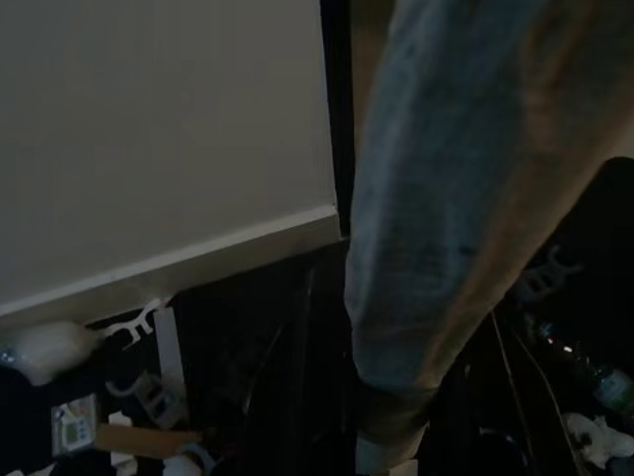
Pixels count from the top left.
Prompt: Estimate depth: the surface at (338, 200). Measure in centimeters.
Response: 67.5 centimeters.

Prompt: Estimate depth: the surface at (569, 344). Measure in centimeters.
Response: 59.2 centimeters.

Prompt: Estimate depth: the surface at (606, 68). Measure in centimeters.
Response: 4.2 centimeters.

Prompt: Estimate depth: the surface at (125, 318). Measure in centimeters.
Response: 68.3 centimeters.

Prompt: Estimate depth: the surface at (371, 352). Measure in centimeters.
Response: 6.5 centimeters.

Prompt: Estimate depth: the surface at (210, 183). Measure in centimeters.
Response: 58.5 centimeters.

